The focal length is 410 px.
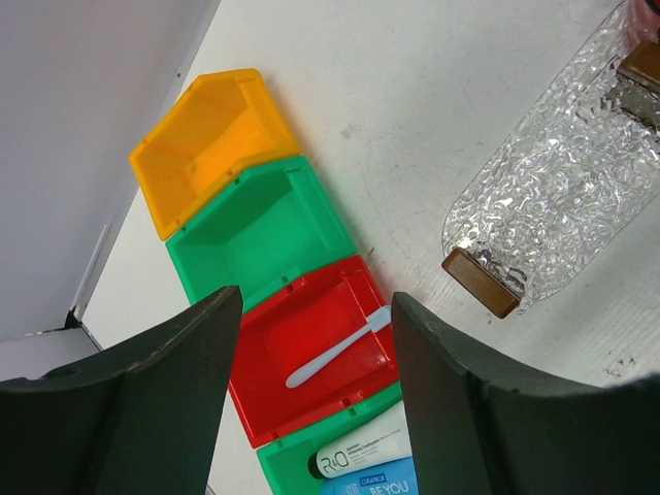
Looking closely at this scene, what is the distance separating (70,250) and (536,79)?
67.5 centimetres

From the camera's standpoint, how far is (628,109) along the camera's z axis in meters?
0.30

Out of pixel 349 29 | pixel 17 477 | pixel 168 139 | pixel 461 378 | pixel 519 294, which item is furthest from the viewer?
pixel 168 139

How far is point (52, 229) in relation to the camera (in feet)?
1.95

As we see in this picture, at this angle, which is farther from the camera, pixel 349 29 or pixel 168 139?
pixel 168 139

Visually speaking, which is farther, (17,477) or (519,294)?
(519,294)

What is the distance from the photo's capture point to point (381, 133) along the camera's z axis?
416mm

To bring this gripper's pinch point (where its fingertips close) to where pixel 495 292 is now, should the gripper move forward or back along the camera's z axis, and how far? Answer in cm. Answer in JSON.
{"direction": "forward", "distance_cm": 13.7}

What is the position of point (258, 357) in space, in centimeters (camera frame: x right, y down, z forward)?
(-7.9, 11.9, 45.8)

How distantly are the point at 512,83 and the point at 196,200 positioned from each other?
0.32m

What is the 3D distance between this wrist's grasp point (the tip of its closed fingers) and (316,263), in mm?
230

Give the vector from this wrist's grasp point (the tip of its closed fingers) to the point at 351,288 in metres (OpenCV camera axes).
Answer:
(0.027, 0.017, 0.235)

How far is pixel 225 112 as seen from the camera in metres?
0.48

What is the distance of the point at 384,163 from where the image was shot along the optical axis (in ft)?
1.36

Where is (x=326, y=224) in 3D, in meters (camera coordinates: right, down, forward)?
(-0.002, -0.027, 0.401)

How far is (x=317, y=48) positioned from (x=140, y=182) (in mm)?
254

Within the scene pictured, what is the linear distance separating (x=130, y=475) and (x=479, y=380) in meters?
0.07

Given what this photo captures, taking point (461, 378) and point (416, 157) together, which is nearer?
point (461, 378)

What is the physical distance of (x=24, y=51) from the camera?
0.44 meters

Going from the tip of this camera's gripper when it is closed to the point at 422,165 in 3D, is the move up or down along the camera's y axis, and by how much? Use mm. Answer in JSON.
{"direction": "up", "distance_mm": 102}

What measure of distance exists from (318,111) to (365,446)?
0.35 metres

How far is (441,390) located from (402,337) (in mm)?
43

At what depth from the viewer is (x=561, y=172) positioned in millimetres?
336

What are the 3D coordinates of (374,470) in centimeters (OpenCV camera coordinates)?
(4.4, 20.7, 38.1)

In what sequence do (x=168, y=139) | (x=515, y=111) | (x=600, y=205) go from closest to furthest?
(x=600, y=205) < (x=515, y=111) < (x=168, y=139)

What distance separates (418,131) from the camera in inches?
15.63

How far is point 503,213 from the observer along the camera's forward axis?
14.10 inches
